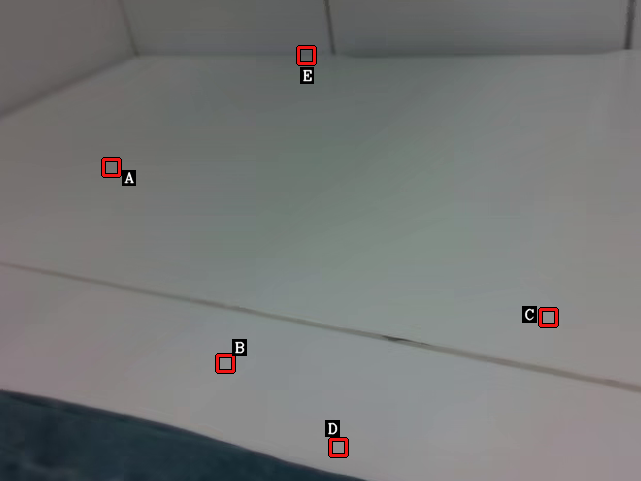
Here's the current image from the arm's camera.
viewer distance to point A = 69 cm.
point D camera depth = 30 cm.
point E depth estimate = 93 cm.
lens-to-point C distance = 36 cm.
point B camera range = 37 cm.
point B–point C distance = 19 cm.
